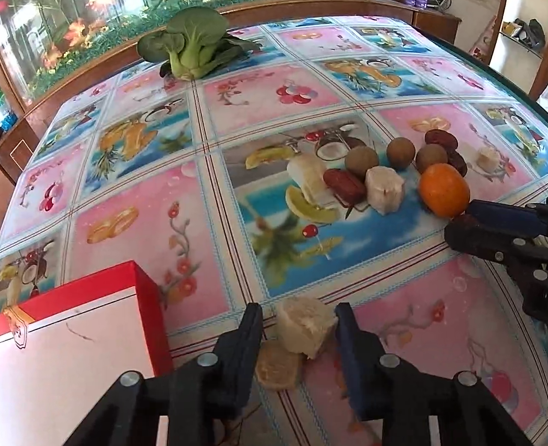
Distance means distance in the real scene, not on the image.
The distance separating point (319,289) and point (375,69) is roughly 0.286 meters.
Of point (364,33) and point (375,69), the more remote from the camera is point (364,33).
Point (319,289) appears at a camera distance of 0.128 meters.
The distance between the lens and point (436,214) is 0.144 meters.
